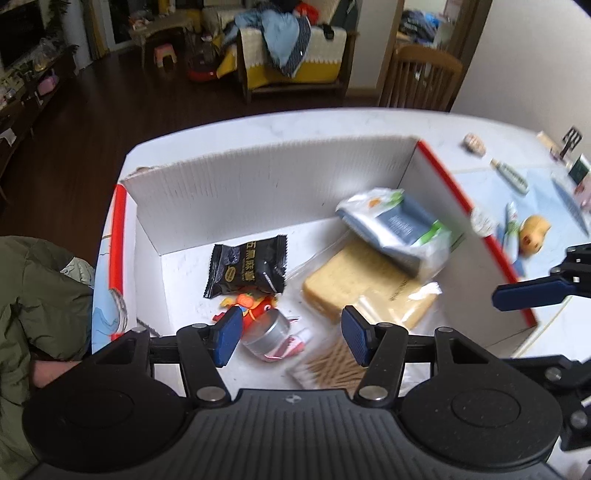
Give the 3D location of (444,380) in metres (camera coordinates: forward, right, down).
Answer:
(0.059, 0.040, 0.035)

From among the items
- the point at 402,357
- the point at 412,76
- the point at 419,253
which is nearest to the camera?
the point at 402,357

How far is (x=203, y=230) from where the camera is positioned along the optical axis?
0.865 feet

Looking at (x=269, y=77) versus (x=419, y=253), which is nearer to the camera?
(x=419, y=253)

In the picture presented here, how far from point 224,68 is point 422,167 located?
1.762m

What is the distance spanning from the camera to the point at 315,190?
10.58 inches

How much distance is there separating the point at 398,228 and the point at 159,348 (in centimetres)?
22.2

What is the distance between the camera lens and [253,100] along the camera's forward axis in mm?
1745

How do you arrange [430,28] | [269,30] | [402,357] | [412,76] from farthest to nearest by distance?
1. [430,28]
2. [269,30]
3. [412,76]
4. [402,357]

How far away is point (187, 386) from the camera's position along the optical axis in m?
0.063

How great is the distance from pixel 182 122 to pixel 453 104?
161.8cm

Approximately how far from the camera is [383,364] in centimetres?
7.4

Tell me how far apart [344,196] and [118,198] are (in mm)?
218

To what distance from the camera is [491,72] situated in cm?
78.0

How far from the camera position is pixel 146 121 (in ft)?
5.291

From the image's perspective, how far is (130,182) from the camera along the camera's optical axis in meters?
0.189

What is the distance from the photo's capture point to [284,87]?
1666 millimetres

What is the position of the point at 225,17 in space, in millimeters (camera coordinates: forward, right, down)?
(1634, -552, -1872)

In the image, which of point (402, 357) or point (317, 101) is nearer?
point (402, 357)

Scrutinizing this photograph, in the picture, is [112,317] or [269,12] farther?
[269,12]

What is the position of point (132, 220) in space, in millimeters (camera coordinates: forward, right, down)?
(187, -123, -20)

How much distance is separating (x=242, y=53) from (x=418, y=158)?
1.629m

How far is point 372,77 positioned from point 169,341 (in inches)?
92.37
